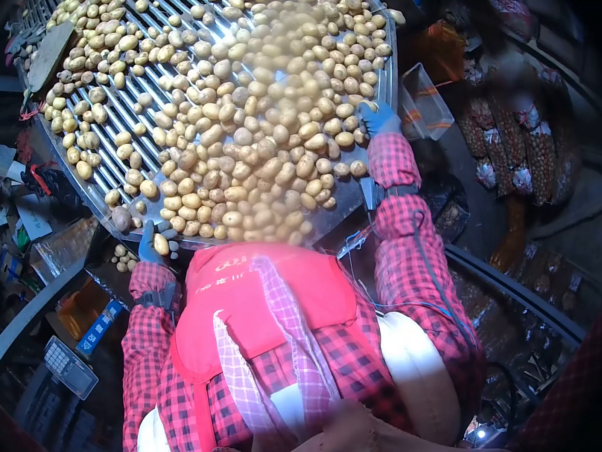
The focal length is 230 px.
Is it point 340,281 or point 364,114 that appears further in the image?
point 364,114

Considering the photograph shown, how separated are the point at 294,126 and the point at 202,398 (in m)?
0.524

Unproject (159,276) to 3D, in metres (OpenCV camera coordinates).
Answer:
(-0.304, 0.110, 0.426)

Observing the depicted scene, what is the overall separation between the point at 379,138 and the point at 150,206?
0.578m

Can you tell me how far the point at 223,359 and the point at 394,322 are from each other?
0.190m

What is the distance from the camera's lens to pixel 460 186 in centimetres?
132.7

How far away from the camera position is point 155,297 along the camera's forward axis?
396 mm

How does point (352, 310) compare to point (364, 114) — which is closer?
point (352, 310)

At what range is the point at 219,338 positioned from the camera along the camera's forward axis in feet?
0.617

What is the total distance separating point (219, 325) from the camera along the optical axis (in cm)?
19.9

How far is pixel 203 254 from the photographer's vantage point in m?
0.512

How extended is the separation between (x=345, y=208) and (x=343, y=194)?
4.2cm

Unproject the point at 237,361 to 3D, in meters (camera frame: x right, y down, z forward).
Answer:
(-0.050, 0.110, 0.160)

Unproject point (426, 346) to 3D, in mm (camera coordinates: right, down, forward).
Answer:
(127, 119, 184)

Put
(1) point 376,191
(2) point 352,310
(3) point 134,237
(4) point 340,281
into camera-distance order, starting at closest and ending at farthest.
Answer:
1. (2) point 352,310
2. (4) point 340,281
3. (1) point 376,191
4. (3) point 134,237

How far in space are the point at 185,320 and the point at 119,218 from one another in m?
0.374

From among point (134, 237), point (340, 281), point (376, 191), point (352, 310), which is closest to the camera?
point (352, 310)

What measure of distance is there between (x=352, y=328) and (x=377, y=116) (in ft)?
1.419

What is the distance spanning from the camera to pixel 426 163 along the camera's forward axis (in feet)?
4.800

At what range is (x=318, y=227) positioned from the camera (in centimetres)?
65.8

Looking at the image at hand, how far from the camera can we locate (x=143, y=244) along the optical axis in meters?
0.432

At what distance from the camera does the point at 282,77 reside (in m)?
0.468
